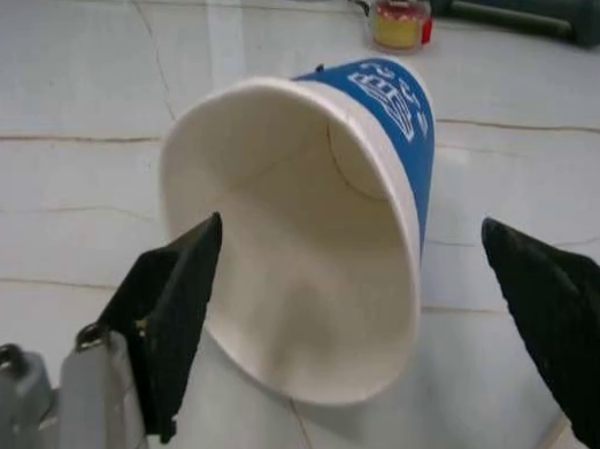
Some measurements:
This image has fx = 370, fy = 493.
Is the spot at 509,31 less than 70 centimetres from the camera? Yes
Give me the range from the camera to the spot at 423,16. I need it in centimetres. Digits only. 35.4
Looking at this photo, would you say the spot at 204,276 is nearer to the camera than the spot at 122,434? No
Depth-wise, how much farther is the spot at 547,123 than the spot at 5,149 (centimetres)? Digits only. 3.7
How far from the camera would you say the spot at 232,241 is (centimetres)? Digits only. 14.8
